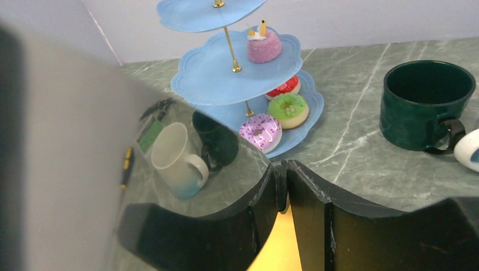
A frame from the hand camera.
> With the camera at the origin and axes x right, y down, z forward, what are the coordinates of the pink cake in centimeters?
(3.0, -12.9, 37.1)
